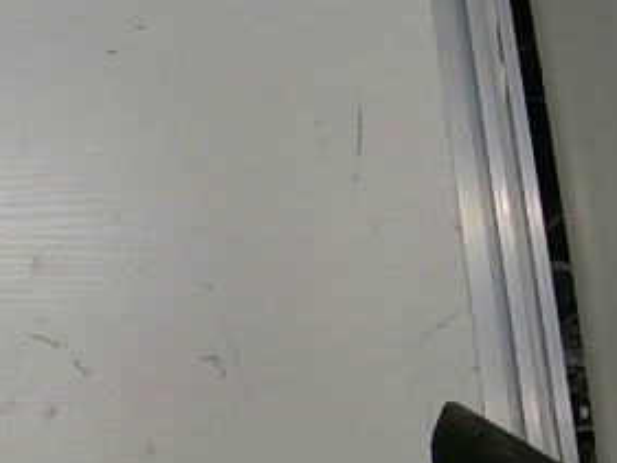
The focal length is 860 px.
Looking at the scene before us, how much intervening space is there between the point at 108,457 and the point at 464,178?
0.836 feet

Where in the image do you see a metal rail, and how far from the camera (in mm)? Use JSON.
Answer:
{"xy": [484, 227], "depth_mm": 508}

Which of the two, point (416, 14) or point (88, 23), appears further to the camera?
point (416, 14)

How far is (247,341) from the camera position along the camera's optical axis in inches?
17.27

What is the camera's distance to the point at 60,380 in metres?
0.41

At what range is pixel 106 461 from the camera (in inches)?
15.74

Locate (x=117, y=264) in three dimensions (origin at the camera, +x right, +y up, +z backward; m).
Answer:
(-0.097, -0.017, -0.430)

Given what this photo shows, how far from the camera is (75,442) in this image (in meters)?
0.40

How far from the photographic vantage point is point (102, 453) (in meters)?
0.40

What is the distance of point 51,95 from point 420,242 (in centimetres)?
21.3

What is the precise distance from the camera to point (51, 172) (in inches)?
17.09

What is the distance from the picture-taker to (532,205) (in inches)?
20.91

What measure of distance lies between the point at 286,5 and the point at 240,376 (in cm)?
21.4

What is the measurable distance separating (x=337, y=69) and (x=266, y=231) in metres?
0.11

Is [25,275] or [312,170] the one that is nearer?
[25,275]

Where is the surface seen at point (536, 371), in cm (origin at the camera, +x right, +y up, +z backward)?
(13.0, -8.1, -50.3)

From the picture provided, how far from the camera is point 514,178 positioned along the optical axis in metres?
0.53
